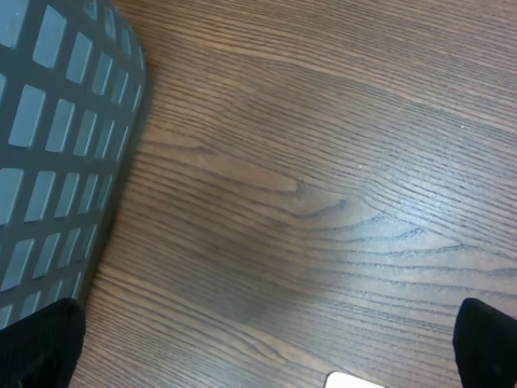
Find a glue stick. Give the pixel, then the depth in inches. This photo doesn't show any glue stick.
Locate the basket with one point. (14,162)
